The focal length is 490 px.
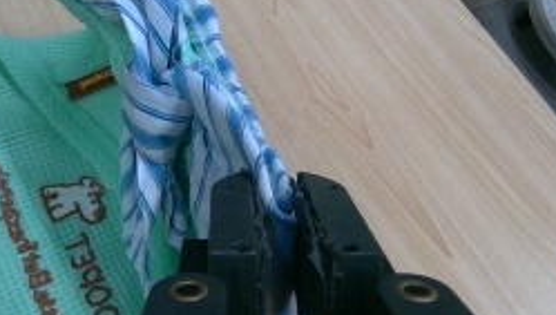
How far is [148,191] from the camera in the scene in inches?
3.93

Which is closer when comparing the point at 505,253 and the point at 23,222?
the point at 23,222

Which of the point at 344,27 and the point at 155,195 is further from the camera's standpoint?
the point at 344,27

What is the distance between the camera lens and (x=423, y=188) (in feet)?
0.918

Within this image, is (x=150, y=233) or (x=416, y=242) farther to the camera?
(x=416, y=242)

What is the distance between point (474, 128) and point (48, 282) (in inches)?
10.79

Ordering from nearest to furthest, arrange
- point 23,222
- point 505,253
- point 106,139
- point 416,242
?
point 23,222
point 106,139
point 416,242
point 505,253

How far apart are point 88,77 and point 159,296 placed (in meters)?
0.173

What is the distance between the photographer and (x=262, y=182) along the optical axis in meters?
0.091

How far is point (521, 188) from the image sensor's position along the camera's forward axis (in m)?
0.321

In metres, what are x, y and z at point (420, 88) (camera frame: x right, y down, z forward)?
(0.091, -0.044, 0.326)

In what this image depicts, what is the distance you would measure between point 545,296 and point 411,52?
171mm

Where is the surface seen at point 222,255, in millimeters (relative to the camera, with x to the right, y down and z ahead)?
(-8, 15, 72)

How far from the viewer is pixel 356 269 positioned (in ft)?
0.240

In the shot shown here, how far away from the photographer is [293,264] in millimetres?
93

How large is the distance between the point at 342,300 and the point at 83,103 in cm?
16.9

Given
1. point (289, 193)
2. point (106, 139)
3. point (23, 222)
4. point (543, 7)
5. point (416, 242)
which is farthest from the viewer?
point (543, 7)

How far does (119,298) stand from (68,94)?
0.091m

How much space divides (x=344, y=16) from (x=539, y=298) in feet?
0.670

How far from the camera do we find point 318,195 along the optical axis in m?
0.091

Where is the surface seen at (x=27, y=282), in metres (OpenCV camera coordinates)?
(-0.089, 0.044, 0.163)

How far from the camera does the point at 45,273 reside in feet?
0.548

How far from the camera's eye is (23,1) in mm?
222
